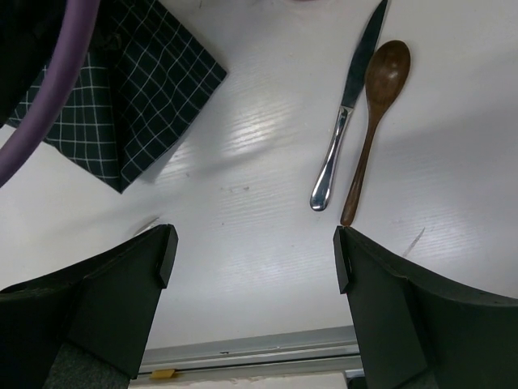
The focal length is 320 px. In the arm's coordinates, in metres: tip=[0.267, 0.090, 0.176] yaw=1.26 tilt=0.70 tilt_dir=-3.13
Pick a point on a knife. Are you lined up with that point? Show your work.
Knife: at (320, 194)
Where the gripper would land if lowered vertically: (306, 177)
Offset right in the image ≈ 0.014 m
Offset up in the image ≈ -0.015 m
Image right, in the arm's axes = (cos(yaw), sin(yaw)) = (cos(1.26), sin(1.26)) = (0.306, 0.952)
Image up, in the arm's axes = (-sin(yaw), cos(yaw)) = (-0.952, 0.306)
Move = offset right × image right + offset up × image up = 0.014 × (0.306, 0.952) + (-0.015) × (-0.952, 0.306) = (0.019, 0.009) m
New position = tip + move = (0.267, 0.090) + (0.019, 0.009) = (0.286, 0.099) m
Length of the move = √(0.019² + 0.009²) = 0.021 m
Lined up (within 0.02 m)? 0.021 ≥ 0.02, so no
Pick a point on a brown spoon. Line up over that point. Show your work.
Brown spoon: at (389, 65)
Where the gripper would land if lowered vertically: (306, 177)
Offset right in the image ≈ 0.066 m
Offset up in the image ≈ 0.095 m
Image right, in the arm's axes = (cos(yaw), sin(yaw)) = (cos(1.26), sin(1.26)) = (0.306, 0.952)
Image up, in the arm's axes = (-sin(yaw), cos(yaw)) = (-0.952, 0.306)
Move = offset right × image right + offset up × image up = 0.066 × (0.306, 0.952) + 0.095 × (-0.952, 0.306) = (-0.070, 0.092) m
New position = tip + move = (0.267, 0.090) + (-0.070, 0.092) = (0.197, 0.182) m
Length of the move = √((-0.070)² + 0.092²) = 0.116 m
Already lined up (within 0.02 m)? 0.116 ≥ 0.02, so no
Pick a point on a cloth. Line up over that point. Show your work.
Cloth: at (144, 84)
Where the gripper would land if lowered vertically: (306, 177)
Offset right in the image ≈ -0.156 m
Offset up in the image ≈ 0.087 m
Image right, in the arm's axes = (cos(yaw), sin(yaw)) = (cos(1.26), sin(1.26)) = (0.306, 0.952)
Image up, in the arm's axes = (-sin(yaw), cos(yaw)) = (-0.952, 0.306)
Move = offset right × image right + offset up × image up = -0.156 × (0.306, 0.952) + 0.087 × (-0.952, 0.306) = (-0.131, -0.122) m
New position = tip + move = (0.267, 0.090) + (-0.131, -0.122) = (0.136, -0.032) m
Length of the move = √((-0.131)² + (-0.122)²) = 0.179 m
Already lined up (within 0.02 m)? 0.179 ≥ 0.02, so no
